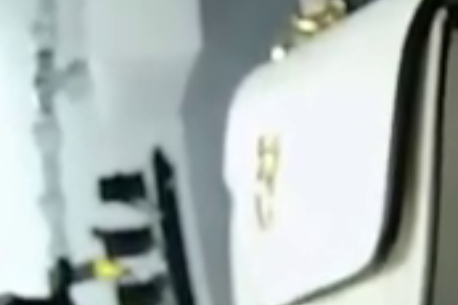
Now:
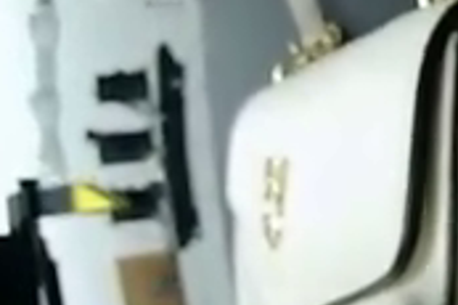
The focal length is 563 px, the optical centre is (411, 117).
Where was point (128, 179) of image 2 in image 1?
[133, 272]
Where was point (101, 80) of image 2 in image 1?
[103, 182]
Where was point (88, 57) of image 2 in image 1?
[89, 161]
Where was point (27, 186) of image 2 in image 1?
[61, 261]
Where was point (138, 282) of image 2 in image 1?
out of view
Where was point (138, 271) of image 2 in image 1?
out of view
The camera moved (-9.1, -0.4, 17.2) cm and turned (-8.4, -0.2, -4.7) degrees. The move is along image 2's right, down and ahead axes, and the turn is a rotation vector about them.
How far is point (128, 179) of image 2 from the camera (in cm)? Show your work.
In image 1: (133, 272)
Lens distortion: too large to triangulate
Depth ~ 213.3 cm
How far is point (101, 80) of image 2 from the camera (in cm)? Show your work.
In image 1: (103, 182)
Lens distortion: too large to triangulate
Depth ~ 182.4 cm
